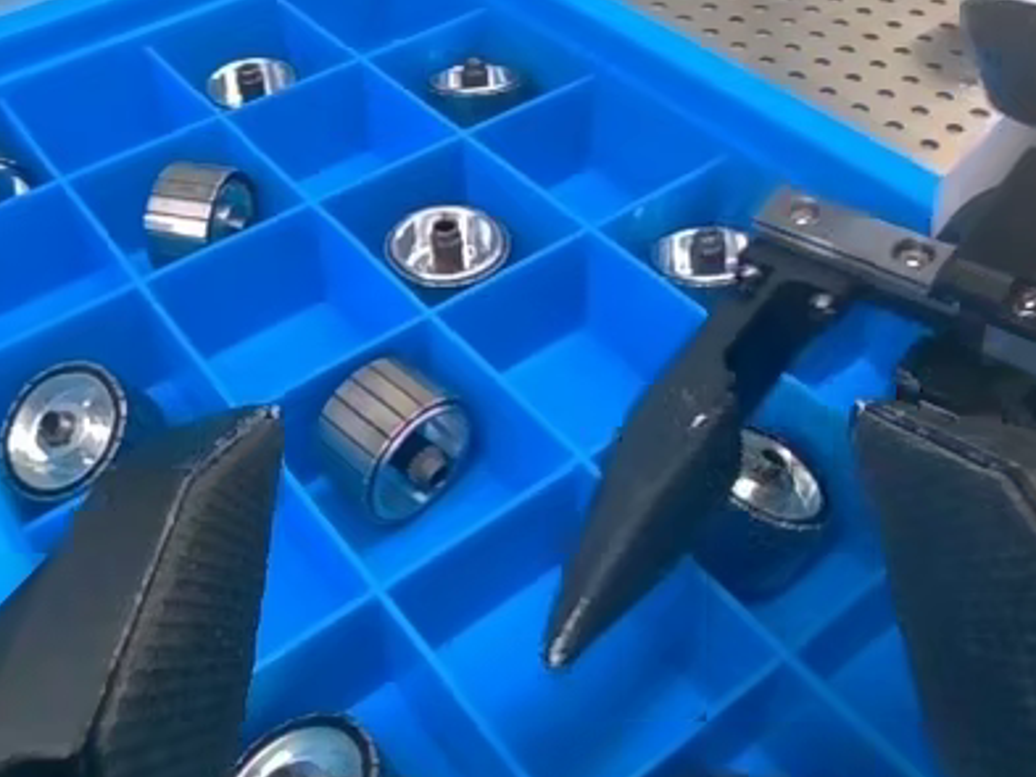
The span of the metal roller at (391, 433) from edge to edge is 0.035 meters.
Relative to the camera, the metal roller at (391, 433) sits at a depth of 0.233 meters.
